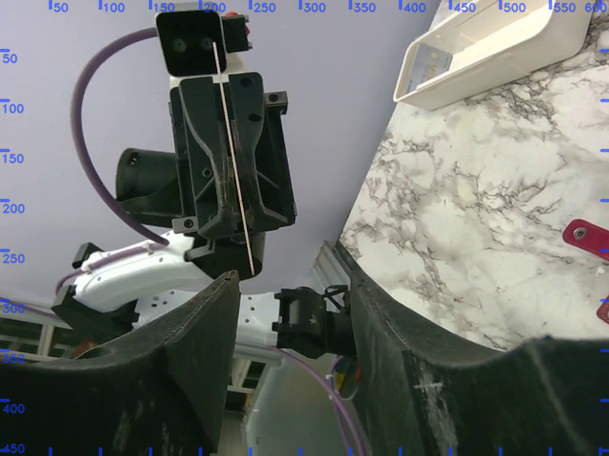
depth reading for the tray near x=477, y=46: 0.51 m.
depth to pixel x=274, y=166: 0.24 m.
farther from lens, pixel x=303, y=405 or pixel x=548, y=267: Pixel x=303, y=405.
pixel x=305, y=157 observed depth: 0.77 m.
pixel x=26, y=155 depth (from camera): 0.63 m.
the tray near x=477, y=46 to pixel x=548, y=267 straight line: 0.34 m.
